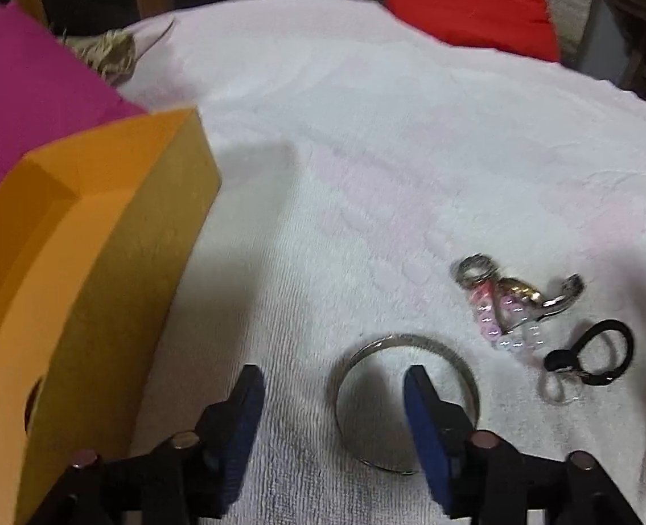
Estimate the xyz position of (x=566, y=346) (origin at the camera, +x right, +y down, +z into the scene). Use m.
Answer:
(0.127, 0.042, 0.147)

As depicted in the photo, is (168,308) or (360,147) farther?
(360,147)

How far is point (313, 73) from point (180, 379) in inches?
14.54

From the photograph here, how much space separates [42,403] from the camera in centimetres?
8.3

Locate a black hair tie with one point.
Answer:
[599,349]

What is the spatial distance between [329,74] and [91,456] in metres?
0.418

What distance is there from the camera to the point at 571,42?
671 mm

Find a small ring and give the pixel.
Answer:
(559,389)

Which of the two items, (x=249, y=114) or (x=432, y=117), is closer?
(x=432, y=117)

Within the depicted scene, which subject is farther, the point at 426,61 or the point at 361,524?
the point at 426,61

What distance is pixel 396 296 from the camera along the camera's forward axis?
17.1 cm

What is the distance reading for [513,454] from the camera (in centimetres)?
6.6

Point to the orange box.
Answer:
[104, 236]

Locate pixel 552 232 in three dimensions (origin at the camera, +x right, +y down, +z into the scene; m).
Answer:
(0.148, -0.022, 0.192)

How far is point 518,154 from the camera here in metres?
0.244

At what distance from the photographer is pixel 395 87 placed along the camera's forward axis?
33.8 centimetres

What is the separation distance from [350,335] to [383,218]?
3.11 inches

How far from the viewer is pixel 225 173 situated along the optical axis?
24.5 cm

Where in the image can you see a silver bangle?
(389, 341)

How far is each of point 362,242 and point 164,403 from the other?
5.24 inches

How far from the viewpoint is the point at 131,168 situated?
230mm
